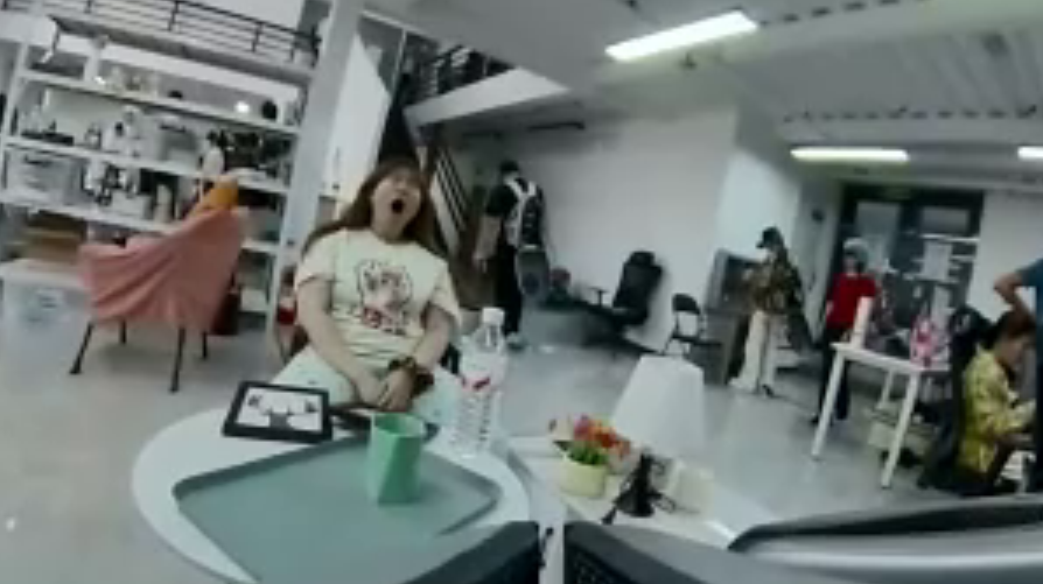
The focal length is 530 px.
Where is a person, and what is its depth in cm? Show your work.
Location: (369, 298)
Edges: (299, 273), (452, 290)
Span in pixels = √((452 - 299)² + (290 - 273)²) = 154 px
Physical span ≈ 42.4 cm
Depth = focal length × physical span / span in pixels = 530 × 42.4 / 154 = 145.9 cm
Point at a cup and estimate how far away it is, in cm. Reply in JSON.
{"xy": [400, 463], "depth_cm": 56.3}
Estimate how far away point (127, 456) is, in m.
1.482
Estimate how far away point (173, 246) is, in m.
2.007
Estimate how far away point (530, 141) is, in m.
6.440
